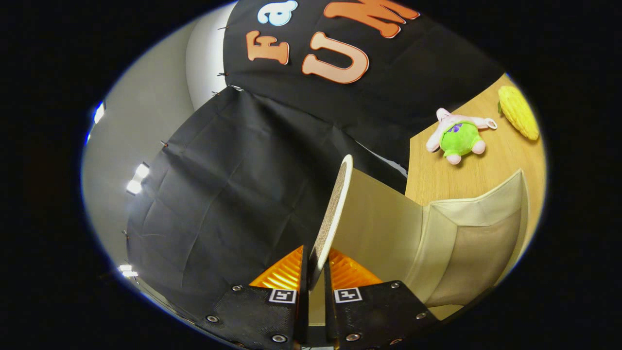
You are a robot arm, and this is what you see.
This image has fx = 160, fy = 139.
Input: The light wooden table located at [452, 180] — depth? In cm, please.
Output: Approximately 34.0 centimetres
Input: The point at [244, 267] — depth? In cm, please.
Output: Approximately 60.5 centimetres
Input: The point at [192, 155] — depth? In cm, please.
Output: Approximately 76.9 centimetres
Input: The point at [395, 128] — depth? In cm, please.
Output: Approximately 77.3 centimetres
Input: The point at [275, 76] — depth? In cm, please.
Output: Approximately 77.1 centimetres
